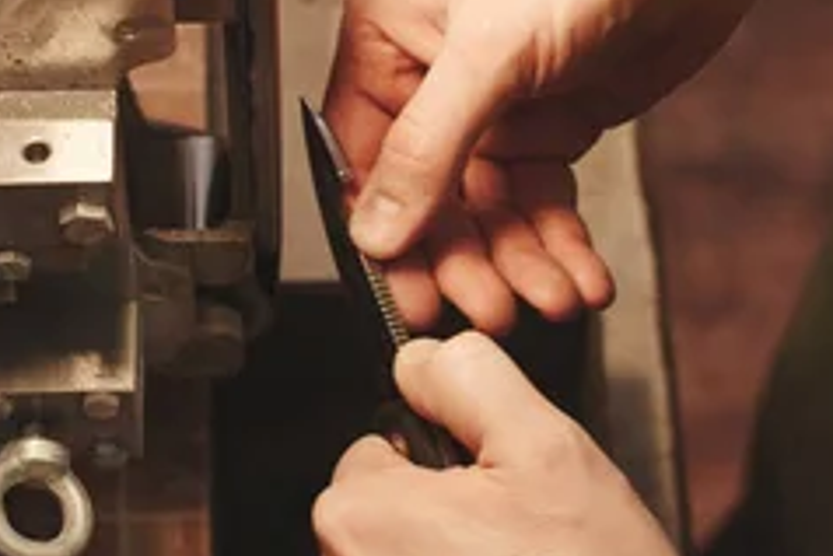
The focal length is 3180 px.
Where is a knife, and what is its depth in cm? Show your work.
Pixel: (369, 302)
Edge pixels: (302, 103), (428, 466)
Apparent span = √((428 − 302)² + (466 − 103)²) = 384 px
Physical span ≈ 11.8 cm
Distance = focal length × physical span / apparent span = 3180 × 11.8 / 384 = 97.7 cm
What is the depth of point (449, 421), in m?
0.919
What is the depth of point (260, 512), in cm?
120.0
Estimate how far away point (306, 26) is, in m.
1.169
